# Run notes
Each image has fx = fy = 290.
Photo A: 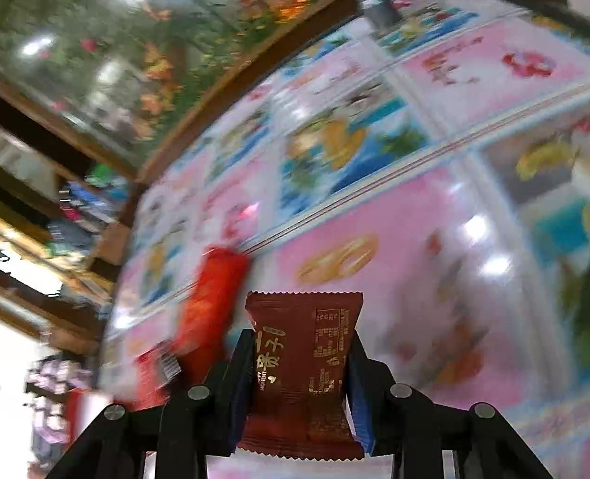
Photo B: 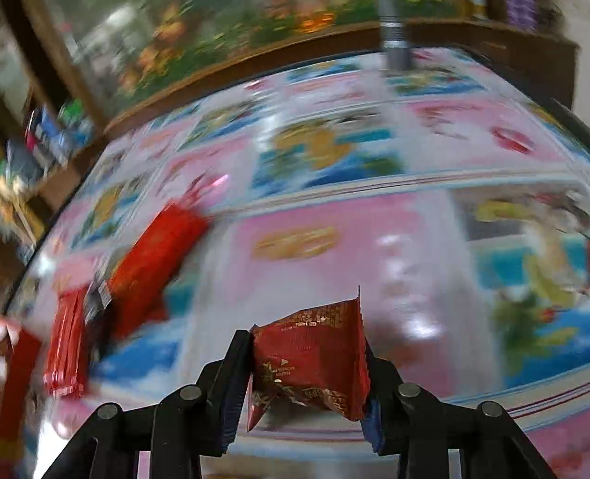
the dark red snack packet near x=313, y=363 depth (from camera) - 8.7 cm
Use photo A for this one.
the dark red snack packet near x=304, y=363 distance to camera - 8.9 cm
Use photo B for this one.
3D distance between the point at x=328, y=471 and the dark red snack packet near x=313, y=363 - 5.2 cm
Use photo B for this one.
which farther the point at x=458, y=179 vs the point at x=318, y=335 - the point at x=458, y=179
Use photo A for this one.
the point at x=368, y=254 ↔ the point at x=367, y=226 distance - 1.9 cm
